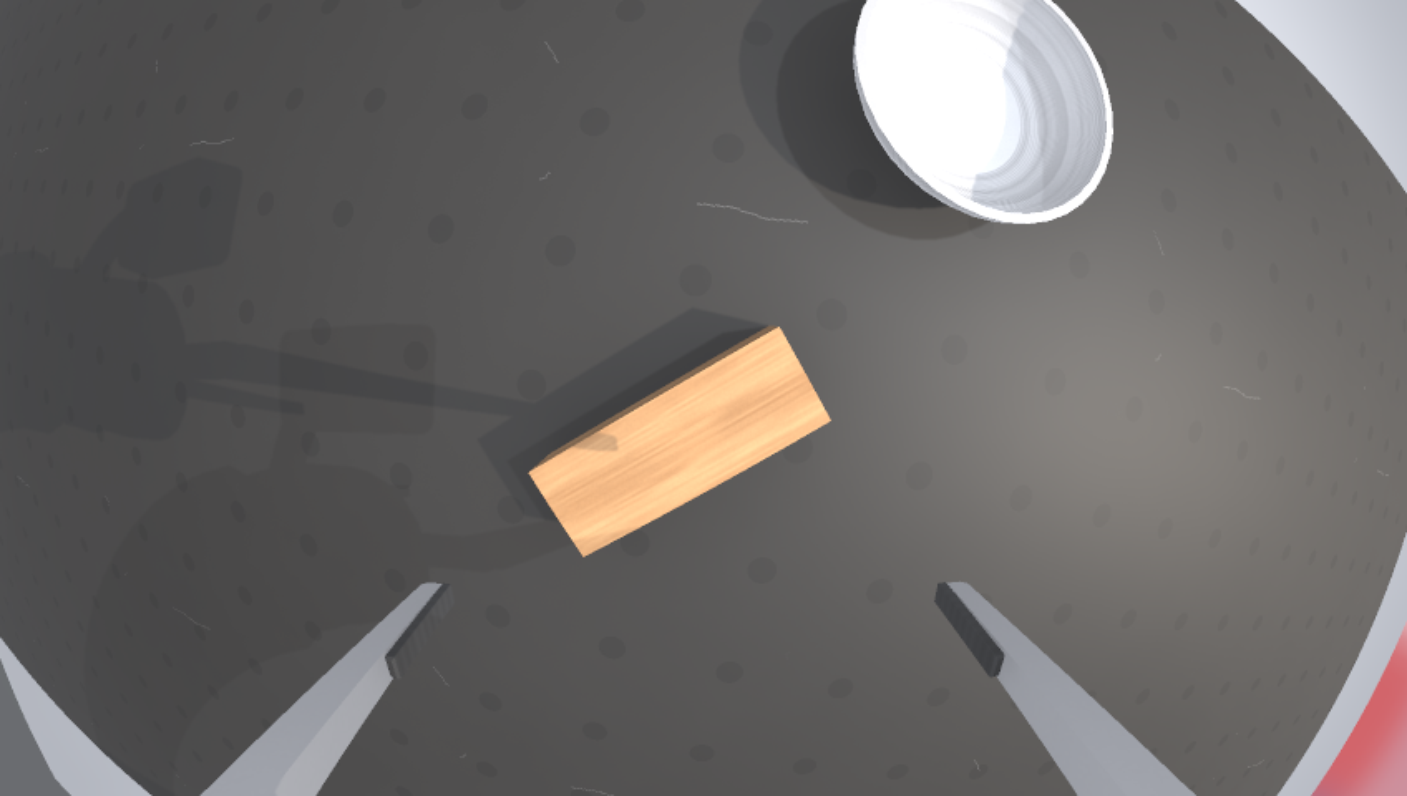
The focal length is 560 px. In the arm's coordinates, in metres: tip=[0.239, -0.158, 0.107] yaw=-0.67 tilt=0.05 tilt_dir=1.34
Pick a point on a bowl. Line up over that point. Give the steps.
Bowl: pixel (986, 103)
Where the gripper would land: (699, 487)
Error right in the image ≈ 0.102 m
Error up in the image ≈ 0.129 m
Image right, in the arm's axes = (cos(yaw), sin(yaw)) = (cos(-0.67), sin(-0.67)) = (0.784, -0.621)
Image up, in the arm's axes = (-sin(yaw), cos(yaw)) = (0.621, 0.784)
Move = error right × image right + error up × image up = 0.102 × (0.784, -0.621) + 0.129 × (0.621, 0.784) = (0.160, 0.038) m
Target = tip + move = (0.239, -0.158) + (0.160, 0.038) = (0.399, -0.120) m
Length of the move = √(0.160² + 0.038²) = 0.164 m
Lined up before moving (within 0.02 m)? 0.164 ≥ 0.02, so no
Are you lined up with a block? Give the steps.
Block: pixel (681, 441)
Where the gripper would land: (699, 487)
Error right in the image ≈ -0.005 m
Error up in the image ≈ 0.013 m
Image right, in the arm's axes = (cos(yaw), sin(yaw)) = (cos(-0.67), sin(-0.67)) = (0.784, -0.621)
Image up, in the arm's axes = (-sin(yaw), cos(yaw)) = (0.621, 0.784)
Move = error right × image right + error up × image up = -0.005 × (0.784, -0.621) + 0.013 × (0.621, 0.784) = (0.004, 0.013) m
Target = tip + move = (0.239, -0.158) + (0.004, 0.013) = (0.243, -0.145) m
Length of the move = √(0.004² + 0.013²) = 0.014 m
Lined up (within 0.02 m)? 0.014 < 0.02, so yes
